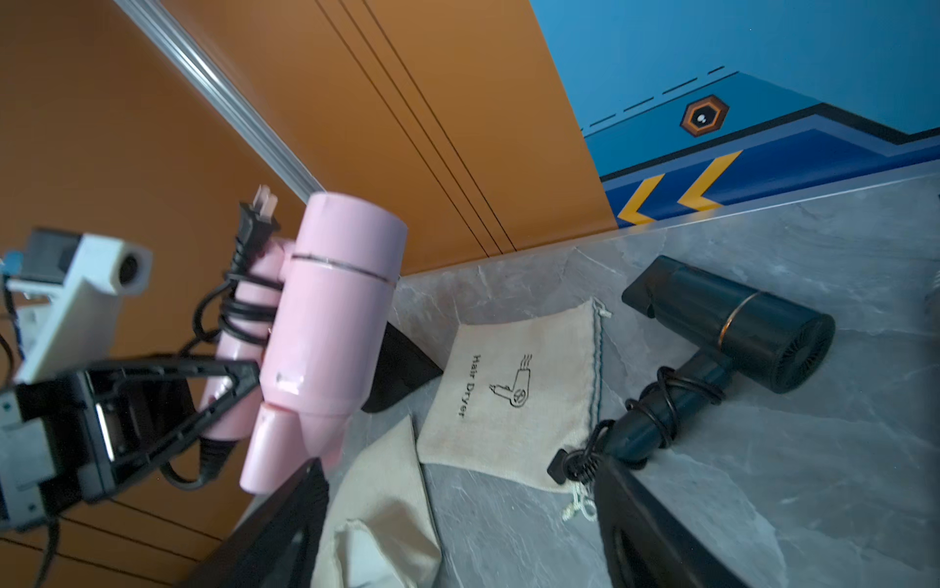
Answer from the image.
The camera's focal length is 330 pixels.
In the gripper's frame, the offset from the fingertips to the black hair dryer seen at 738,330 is 22 cm right, 6 cm down and 16 cm forward.
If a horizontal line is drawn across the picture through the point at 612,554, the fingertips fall above it.
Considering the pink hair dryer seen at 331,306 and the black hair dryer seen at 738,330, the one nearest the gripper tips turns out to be the pink hair dryer.
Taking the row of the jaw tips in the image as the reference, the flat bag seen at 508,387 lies above it.
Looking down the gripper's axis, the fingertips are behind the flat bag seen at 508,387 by 27 cm.
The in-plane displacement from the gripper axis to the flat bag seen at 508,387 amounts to 6 cm right and 22 cm down.
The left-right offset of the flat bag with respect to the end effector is 6 cm right.
